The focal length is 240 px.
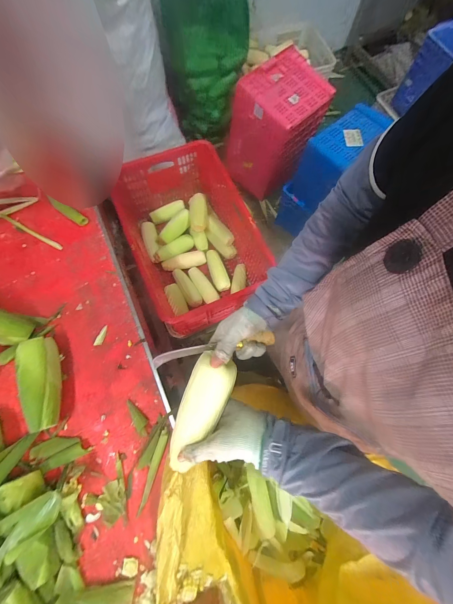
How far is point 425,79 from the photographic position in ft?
3.484

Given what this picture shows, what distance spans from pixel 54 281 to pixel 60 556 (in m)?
0.573

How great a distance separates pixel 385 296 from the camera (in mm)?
181

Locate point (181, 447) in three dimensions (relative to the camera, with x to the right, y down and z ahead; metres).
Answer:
(-0.068, 0.223, 0.360)

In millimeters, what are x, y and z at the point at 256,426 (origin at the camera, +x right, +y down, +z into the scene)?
(41, 171, 325)

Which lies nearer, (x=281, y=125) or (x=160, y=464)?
(x=160, y=464)

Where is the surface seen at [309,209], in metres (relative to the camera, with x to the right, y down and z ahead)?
(0.408, -0.451, 1.152)

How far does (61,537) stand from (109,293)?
0.492m

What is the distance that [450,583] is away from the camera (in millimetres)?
197

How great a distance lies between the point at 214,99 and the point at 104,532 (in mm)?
1714

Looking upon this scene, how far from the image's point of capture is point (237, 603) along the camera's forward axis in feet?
1.452

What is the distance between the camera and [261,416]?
0.341 meters

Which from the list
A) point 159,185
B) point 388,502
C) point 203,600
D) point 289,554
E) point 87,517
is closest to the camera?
point 388,502

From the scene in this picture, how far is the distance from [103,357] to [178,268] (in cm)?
53.5

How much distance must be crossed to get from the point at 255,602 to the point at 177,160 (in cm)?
129.4

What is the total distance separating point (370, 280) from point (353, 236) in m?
0.185

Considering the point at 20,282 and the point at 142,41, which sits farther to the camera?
the point at 142,41

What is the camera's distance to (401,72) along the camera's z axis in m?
1.397

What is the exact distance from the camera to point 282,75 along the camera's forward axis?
98.0cm

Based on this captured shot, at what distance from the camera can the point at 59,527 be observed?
1.457ft

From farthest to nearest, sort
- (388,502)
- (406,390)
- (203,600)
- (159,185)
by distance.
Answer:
(159,185)
(203,600)
(388,502)
(406,390)

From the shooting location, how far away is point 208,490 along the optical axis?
0.482 meters

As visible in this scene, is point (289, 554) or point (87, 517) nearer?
point (87, 517)
